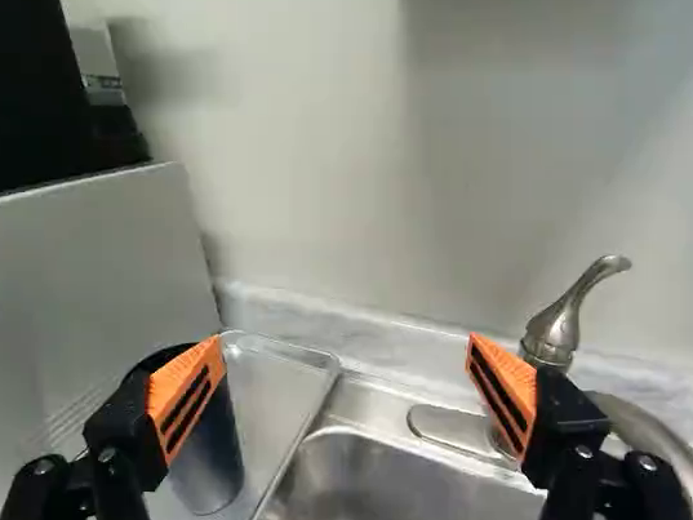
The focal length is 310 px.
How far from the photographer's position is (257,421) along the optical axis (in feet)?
1.374

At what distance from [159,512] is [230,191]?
429 millimetres

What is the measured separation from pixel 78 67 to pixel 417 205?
0.411 meters

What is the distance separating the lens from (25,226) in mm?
274

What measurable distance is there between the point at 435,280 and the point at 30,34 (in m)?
0.518

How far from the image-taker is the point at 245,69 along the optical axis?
418mm

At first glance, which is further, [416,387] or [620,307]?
[416,387]

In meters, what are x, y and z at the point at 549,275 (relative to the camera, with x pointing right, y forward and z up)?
(0.256, 0.390, -0.020)

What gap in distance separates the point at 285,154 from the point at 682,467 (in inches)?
18.79

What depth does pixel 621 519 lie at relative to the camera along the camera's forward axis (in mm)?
99

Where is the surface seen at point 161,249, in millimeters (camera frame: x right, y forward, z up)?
(-249, 414, 14)

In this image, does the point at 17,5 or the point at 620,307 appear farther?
the point at 620,307

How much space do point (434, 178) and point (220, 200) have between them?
348mm

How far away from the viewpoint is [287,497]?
15.28 inches

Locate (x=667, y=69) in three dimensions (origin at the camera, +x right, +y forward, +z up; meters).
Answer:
(0.296, 0.281, 0.176)

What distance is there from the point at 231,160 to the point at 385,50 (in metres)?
0.268

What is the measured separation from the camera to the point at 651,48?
0.918ft

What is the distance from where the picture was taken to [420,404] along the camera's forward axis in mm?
439

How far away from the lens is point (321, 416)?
1.404 ft

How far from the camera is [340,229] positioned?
46.6cm

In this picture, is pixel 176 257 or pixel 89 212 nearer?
pixel 89 212
